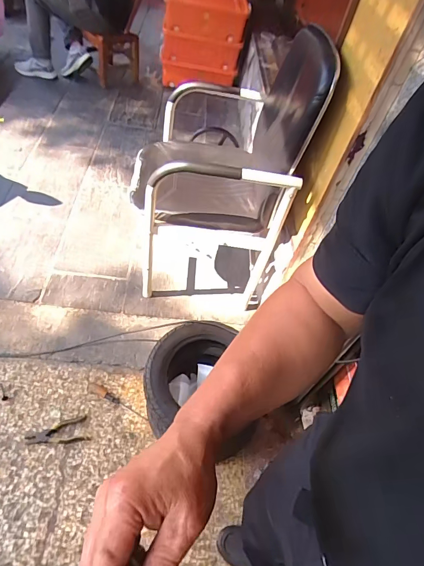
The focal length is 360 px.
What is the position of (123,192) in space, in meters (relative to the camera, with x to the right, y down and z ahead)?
(-0.409, -0.416, 1.663)

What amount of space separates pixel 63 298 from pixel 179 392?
556mm

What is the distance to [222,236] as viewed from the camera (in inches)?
45.47

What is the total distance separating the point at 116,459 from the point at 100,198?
43.01 inches

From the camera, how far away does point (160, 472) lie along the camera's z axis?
0.25 m

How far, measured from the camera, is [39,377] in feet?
4.04

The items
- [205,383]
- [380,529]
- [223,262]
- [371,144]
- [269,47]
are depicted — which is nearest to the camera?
[380,529]

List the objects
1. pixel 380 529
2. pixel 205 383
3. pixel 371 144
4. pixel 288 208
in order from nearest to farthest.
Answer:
pixel 380 529 → pixel 205 383 → pixel 371 144 → pixel 288 208

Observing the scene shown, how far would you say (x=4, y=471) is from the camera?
105.5cm

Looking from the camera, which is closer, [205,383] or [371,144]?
[205,383]

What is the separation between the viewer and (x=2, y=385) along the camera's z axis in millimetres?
1195

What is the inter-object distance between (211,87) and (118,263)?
754 millimetres

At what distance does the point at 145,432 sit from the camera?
1.18 metres

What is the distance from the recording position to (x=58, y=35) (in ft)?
6.45

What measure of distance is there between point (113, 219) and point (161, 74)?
1.09 meters

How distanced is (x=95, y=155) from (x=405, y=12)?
1.48 meters

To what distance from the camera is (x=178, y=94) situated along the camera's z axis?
4.100 ft

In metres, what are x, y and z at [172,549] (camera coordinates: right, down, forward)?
(-0.026, 0.175, 0.236)

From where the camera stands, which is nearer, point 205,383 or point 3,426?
point 205,383

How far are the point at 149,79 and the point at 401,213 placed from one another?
229.9 cm

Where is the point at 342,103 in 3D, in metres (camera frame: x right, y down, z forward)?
(0.338, -0.464, 0.931)

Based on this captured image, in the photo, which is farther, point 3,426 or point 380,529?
point 3,426

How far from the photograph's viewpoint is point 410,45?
0.69 meters
